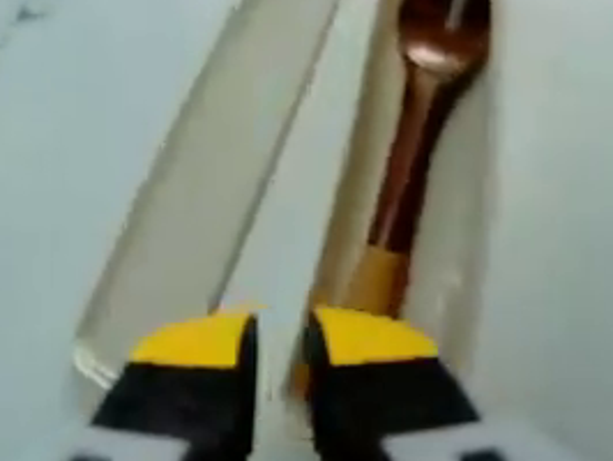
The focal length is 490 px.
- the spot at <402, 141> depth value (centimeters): 17.6
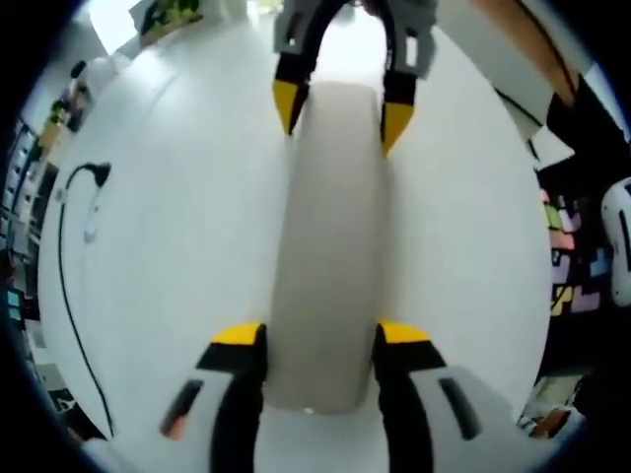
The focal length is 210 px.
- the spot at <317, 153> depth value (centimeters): 11.9
